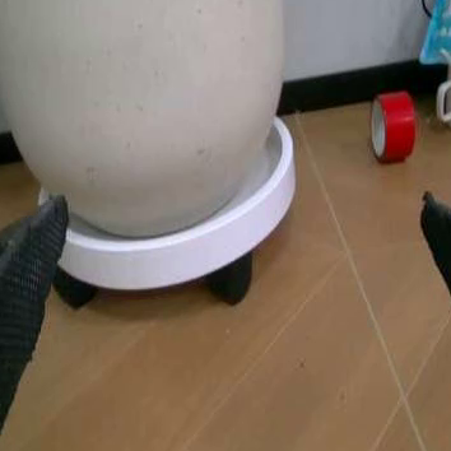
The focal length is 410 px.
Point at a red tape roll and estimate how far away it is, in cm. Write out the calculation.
Pixel: (391, 111)
Opposite edges: (371, 127), (414, 127)
Size in the image = 414 - 371 = 43 px
Physical size: about 7.4 cm
Depth = focal length * physical size / size in the image = 410 * 7.4 / 43 = 70.6 cm
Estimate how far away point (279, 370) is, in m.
0.47
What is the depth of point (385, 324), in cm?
49.6
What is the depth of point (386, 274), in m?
0.56
